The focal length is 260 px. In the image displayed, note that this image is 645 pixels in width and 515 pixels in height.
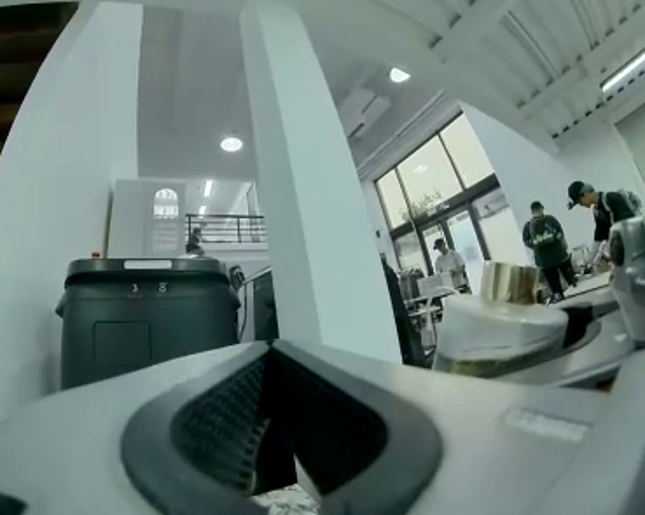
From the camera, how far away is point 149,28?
268.6 cm

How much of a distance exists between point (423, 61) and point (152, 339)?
2.35 metres

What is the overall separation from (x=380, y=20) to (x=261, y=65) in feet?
4.09

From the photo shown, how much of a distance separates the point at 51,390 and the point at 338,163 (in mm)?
1216

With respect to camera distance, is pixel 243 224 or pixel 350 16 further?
pixel 243 224

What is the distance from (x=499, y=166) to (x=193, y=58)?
6.11m

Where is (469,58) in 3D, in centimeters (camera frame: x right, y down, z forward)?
(134.9, -160.8, 182.1)

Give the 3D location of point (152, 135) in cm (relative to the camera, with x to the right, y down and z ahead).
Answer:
(-353.1, -257.1, 444.2)

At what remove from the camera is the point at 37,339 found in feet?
1.77

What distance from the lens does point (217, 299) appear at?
775 millimetres

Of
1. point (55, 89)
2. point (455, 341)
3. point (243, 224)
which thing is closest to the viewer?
point (455, 341)

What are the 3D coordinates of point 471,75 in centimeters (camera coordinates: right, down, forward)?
(140.4, -152.5, 195.6)

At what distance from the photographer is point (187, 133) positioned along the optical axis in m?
4.75

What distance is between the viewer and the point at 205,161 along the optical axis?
5.54 meters

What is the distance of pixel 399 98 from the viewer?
523.3 centimetres

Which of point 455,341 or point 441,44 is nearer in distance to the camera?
point 455,341

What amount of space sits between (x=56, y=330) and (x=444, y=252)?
456.7 centimetres

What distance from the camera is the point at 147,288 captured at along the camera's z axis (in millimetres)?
639

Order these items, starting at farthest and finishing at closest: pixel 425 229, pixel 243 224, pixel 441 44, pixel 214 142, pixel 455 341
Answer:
pixel 425 229 → pixel 243 224 → pixel 214 142 → pixel 441 44 → pixel 455 341

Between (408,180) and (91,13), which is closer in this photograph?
(91,13)

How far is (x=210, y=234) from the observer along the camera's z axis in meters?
5.32

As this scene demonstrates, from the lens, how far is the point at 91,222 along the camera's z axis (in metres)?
1.09

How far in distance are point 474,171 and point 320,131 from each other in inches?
237.40
